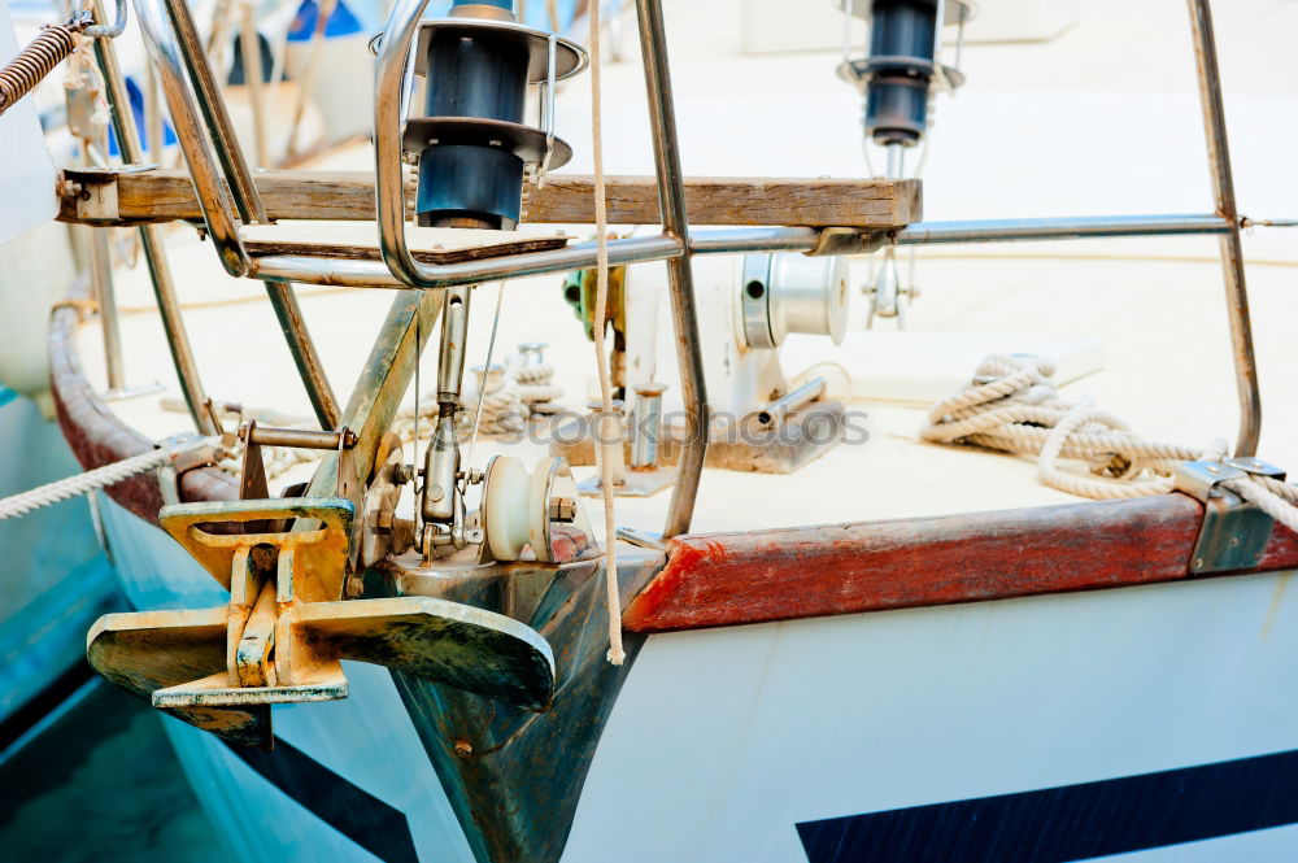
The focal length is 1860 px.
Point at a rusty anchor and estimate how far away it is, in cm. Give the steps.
Location: (301, 626)
Edge pixels: (103, 618), (547, 645)
Apparent size = √((547 - 103)² + (645 - 618)²) = 445 px
True size ≈ 36.5 cm
Distance = focal length × true size / apparent size = 1860 × 36.5 / 445 = 152.6 cm
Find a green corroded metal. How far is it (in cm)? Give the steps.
Location: (384, 382)
Edge pixels: (327, 496), (428, 291)
Apparent size = √((428 - 327)² + (496 - 291)²) = 229 px
True size ≈ 20.8 cm
Distance = focal length × true size / apparent size = 1860 × 20.8 / 229 = 168.9 cm
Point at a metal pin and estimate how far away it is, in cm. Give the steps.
Location: (647, 427)
Edge pixels: (641, 470), (650, 383)
Apparent size = √((650 - 641)² + (470 - 383)²) = 87 px
True size ≈ 9.7 cm
Distance = focal length × true size / apparent size = 1860 × 9.7 / 87 = 207.4 cm
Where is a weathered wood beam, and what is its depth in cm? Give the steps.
Location: (538, 201)
Edge pixels: (57, 188), (920, 208)
Apparent size = √((920 - 57)² + (208 - 188)²) = 863 px
True size ≈ 80.3 cm
Distance = focal length × true size / apparent size = 1860 × 80.3 / 863 = 173.1 cm
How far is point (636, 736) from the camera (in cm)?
182.1
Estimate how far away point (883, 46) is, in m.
2.510
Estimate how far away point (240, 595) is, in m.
1.520
